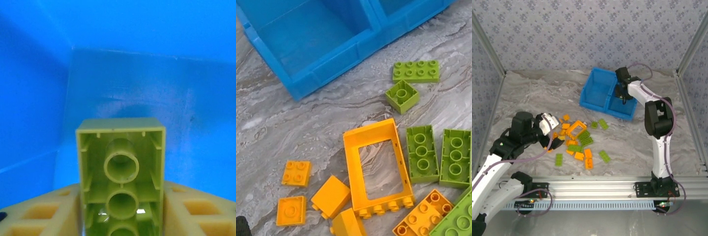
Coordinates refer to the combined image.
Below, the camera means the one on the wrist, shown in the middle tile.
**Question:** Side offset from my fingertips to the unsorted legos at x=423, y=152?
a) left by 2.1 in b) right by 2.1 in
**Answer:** b)

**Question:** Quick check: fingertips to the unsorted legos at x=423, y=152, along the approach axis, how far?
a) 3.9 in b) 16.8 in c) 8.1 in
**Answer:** c)

